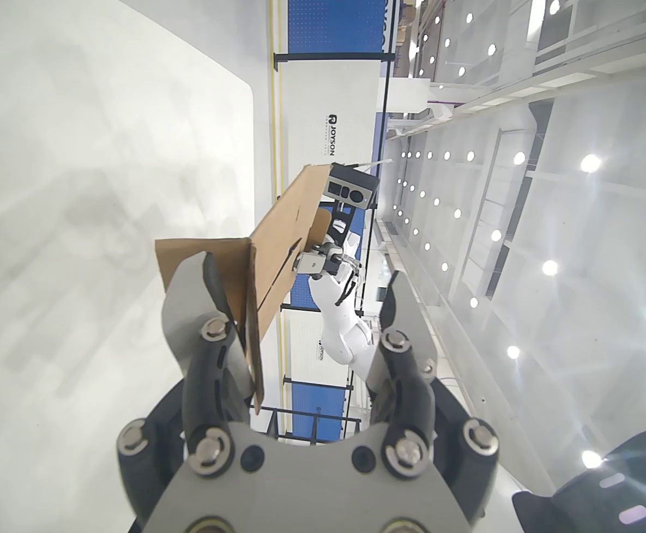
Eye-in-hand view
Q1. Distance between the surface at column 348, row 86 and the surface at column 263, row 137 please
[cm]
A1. 99.4 cm.

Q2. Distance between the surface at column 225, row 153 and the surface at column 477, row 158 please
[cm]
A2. 599.8 cm.

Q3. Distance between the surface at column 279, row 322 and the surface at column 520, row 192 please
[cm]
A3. 429.0 cm.

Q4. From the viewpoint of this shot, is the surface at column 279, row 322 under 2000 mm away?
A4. No.

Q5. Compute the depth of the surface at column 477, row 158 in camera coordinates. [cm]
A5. 518.8 cm.

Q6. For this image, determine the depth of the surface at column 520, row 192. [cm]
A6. 418.5 cm.

